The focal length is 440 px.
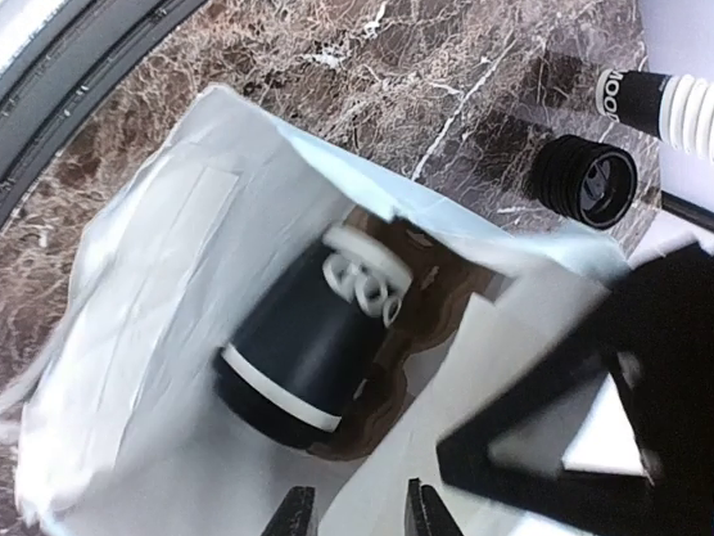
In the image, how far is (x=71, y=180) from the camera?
22.2 cm

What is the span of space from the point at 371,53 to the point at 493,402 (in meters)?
0.265

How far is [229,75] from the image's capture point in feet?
0.816

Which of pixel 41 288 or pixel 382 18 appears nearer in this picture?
pixel 41 288

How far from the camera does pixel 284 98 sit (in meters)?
0.275

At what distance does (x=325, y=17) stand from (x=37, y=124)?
193mm

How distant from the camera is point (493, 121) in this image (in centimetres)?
38.4

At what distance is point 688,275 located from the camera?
6.7 cm

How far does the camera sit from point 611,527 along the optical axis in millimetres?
72

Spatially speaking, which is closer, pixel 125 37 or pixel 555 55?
pixel 125 37

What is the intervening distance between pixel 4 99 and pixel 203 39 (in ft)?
0.407

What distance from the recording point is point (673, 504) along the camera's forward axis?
0.198 feet

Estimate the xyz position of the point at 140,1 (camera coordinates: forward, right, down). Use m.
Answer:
(0.199, -0.123, -0.152)

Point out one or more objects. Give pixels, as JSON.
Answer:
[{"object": "takeout coffee", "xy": [302, 352]}, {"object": "white paper bag", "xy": [141, 293]}]

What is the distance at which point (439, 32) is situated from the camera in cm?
31.2

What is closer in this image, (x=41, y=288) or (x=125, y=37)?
(x=125, y=37)

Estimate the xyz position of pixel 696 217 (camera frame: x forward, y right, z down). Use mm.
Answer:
(689, 673, -105)

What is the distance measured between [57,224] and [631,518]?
0.300 meters
